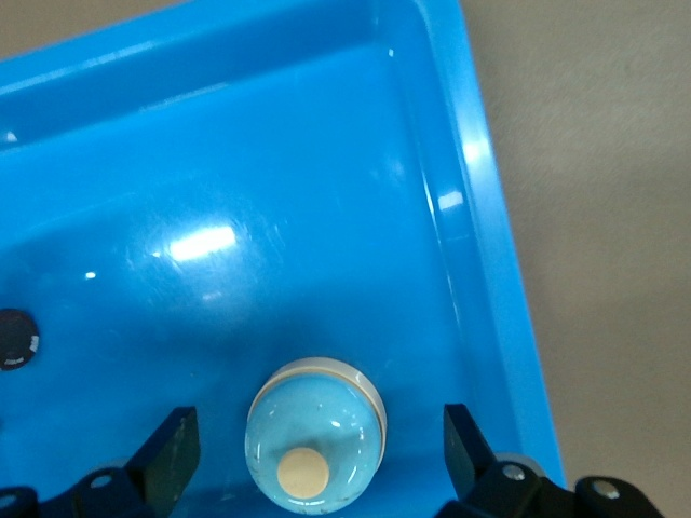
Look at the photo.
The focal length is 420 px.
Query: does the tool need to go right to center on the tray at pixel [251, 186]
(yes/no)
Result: No.
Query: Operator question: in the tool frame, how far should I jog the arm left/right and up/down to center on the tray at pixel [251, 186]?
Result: You'd move 1 inch left and 4 inches up.
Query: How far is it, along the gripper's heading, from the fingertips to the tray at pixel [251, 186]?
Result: It's 2 inches.
